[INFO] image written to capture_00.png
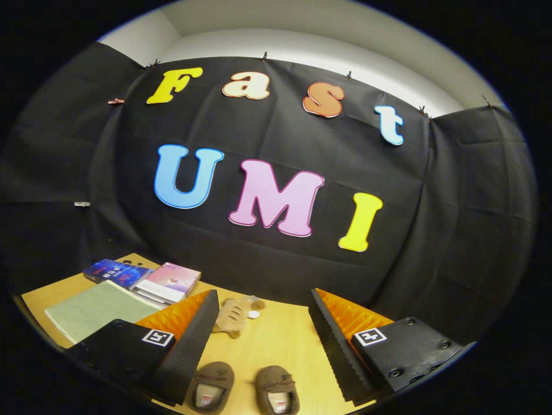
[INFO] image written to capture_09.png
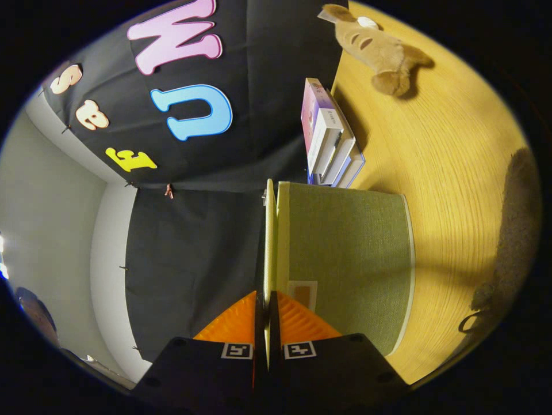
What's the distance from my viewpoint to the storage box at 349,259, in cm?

16.2

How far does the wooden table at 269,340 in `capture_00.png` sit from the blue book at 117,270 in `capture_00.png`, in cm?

63.2

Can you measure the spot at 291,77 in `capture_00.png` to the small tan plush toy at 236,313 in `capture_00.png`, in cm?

121.8

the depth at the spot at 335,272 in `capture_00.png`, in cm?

82.7

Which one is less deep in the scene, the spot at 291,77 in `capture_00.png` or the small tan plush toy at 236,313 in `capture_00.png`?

small tan plush toy at 236,313 in `capture_00.png`

